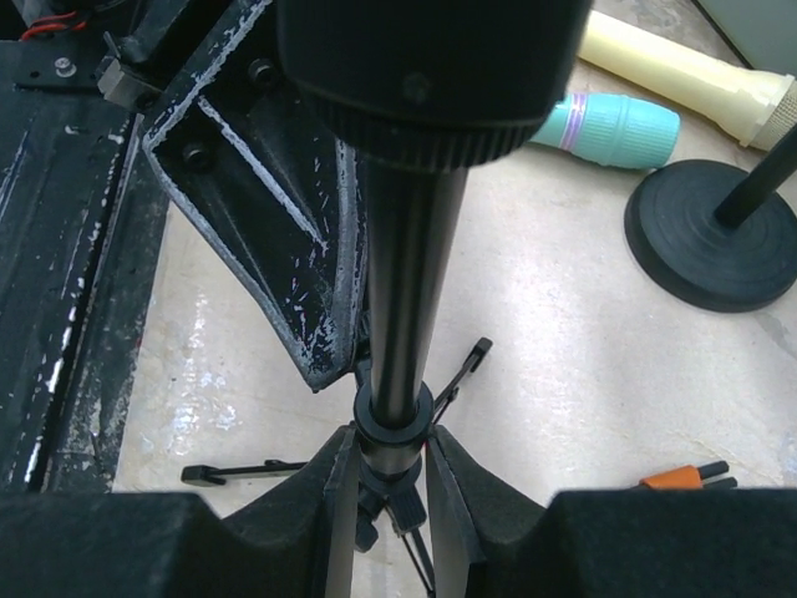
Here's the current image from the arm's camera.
Operator: What side-to-side motion aligns the claw with the teal microphone at (x=609, y=127)? Roughly is fine.
Robot: Right by 5 inches.
Operator: Determine if the end effector, advanced 16 inches along its pointing direction, would still be short of the teal microphone at (x=609, y=127).
Robot: No.
Operator: The tripod holder at (x=715, y=237): left or right of the hand?
Robot: Right.
Operator: How much approach distance remains between the fingertips and the tripod holder at (x=715, y=237)? Roughly is fine.
Robot: Roughly 7 inches.
